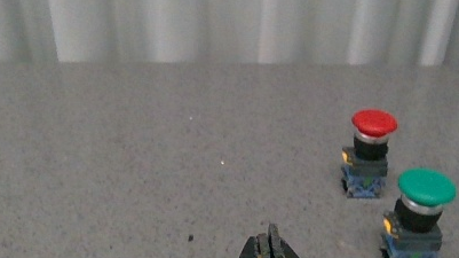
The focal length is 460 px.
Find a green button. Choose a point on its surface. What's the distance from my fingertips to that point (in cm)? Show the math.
Where the fingertips would meet: at (256, 245), depth ~ 10.2 cm
Green button: at (426, 187), depth ~ 30.7 cm
Forward = object depth - fingertip depth = 30.7 - 10.2 = 20.5 cm
Right of the fingertips ~ 13.3 cm
Down from the fingertips ~ 0.5 cm
Total distance = sqrt(forward**2 + right**2 + down**2) = sqrt(20.5**2 + 13.3**2 + 0.5**2) = 24.4 cm
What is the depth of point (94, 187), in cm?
43.6
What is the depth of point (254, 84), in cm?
65.5
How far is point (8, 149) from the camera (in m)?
0.499
